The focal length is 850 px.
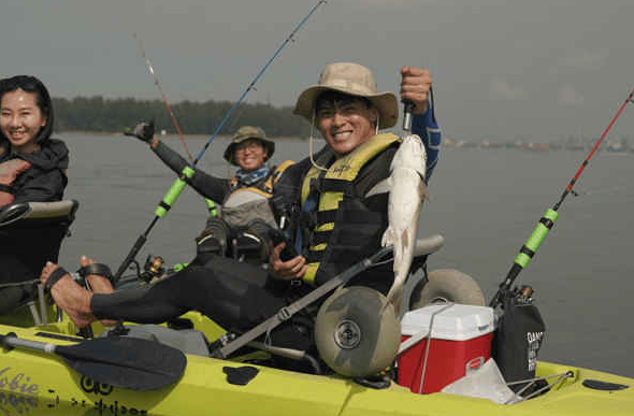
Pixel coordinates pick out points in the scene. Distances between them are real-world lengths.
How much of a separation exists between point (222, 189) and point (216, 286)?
2.81m

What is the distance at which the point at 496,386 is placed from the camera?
16.9ft

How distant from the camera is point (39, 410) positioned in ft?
18.8

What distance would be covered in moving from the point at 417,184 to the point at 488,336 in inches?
50.4

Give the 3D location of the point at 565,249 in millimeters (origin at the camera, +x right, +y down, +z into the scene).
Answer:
(4821, 795, 16966)

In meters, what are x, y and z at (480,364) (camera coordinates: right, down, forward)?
(0.96, 0.92, 5.14)

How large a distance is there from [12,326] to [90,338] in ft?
2.55

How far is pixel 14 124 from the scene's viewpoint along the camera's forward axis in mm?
5851

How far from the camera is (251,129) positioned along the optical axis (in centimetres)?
758

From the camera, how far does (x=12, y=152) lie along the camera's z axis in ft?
19.9

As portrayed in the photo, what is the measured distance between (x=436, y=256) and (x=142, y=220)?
7.19 m

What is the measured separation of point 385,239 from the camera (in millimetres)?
4529

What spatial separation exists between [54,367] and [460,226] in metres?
16.0

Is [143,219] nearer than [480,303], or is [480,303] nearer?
[480,303]

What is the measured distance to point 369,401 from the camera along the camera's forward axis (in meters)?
5.06

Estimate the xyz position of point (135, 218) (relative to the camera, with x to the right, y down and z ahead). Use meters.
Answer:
(-4.27, 0.25, 19.85)

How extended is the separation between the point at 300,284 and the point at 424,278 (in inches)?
38.3

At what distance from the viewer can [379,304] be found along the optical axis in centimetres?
464

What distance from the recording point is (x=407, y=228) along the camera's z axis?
4.40m

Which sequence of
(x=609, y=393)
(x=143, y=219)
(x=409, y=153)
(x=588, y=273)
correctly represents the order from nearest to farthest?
1. (x=409, y=153)
2. (x=609, y=393)
3. (x=588, y=273)
4. (x=143, y=219)

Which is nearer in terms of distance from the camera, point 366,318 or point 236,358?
point 366,318

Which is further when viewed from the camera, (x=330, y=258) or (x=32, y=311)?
(x=32, y=311)

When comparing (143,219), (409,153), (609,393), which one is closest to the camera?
(409,153)
